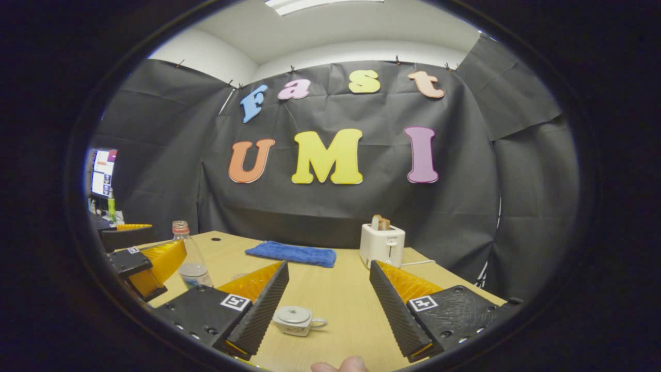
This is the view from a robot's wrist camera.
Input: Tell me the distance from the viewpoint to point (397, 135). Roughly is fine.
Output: Around 73 cm.
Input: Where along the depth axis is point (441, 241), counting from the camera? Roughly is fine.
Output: Around 65 cm.
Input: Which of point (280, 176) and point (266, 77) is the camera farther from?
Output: Point (266, 77).
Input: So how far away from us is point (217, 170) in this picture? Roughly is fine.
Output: Around 92 cm.
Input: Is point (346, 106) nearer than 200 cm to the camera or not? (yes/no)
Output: Yes.
